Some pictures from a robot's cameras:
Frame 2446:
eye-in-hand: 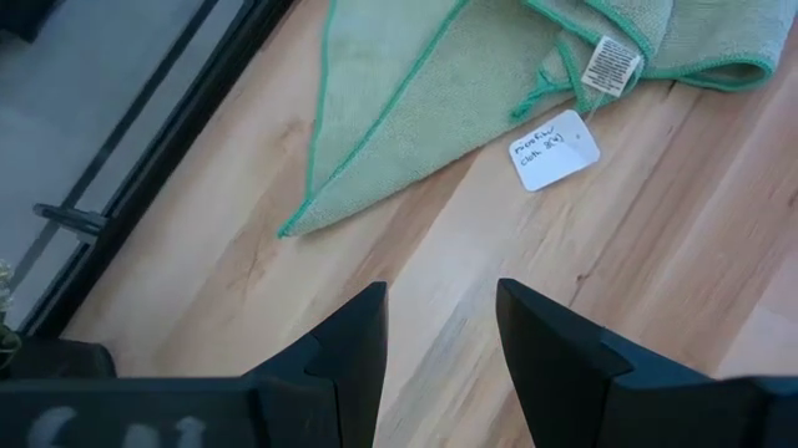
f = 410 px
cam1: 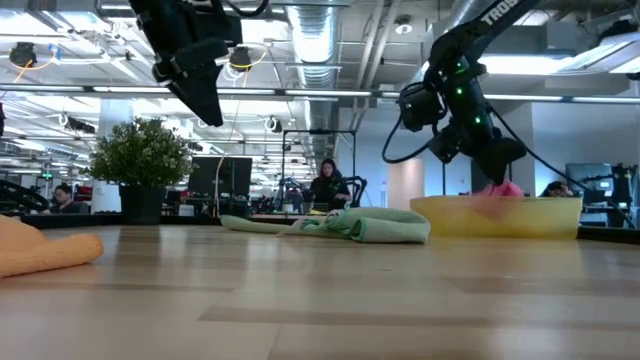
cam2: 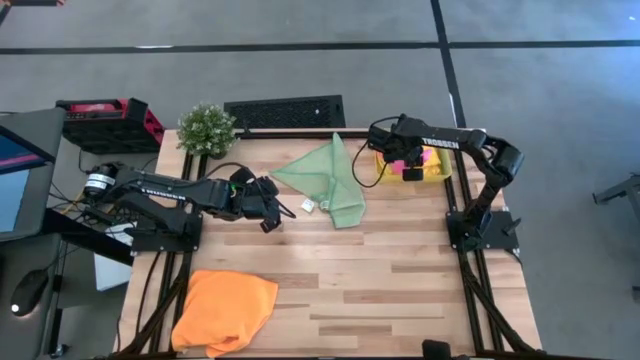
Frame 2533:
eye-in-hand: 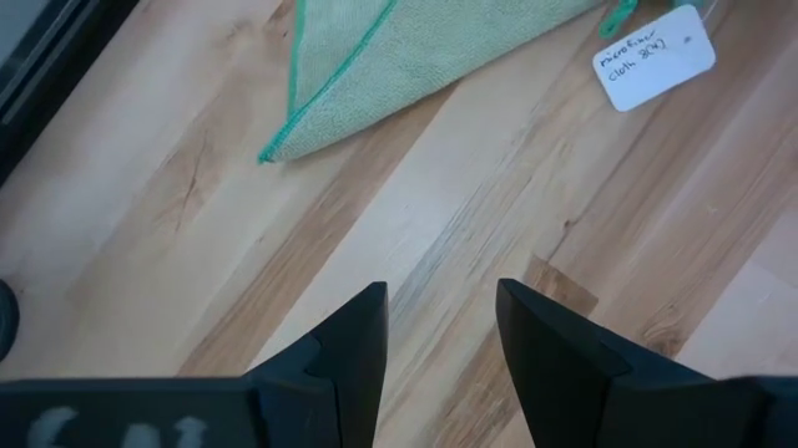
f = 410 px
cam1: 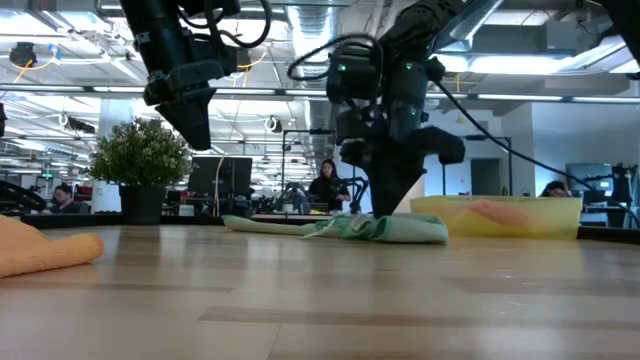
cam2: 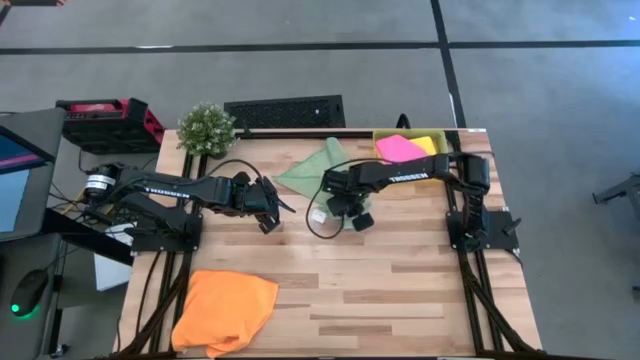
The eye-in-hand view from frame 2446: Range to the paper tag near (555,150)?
10 inches
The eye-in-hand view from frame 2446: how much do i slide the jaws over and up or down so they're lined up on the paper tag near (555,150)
3 inches right, 1 inch up
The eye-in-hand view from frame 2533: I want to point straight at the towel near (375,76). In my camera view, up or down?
up
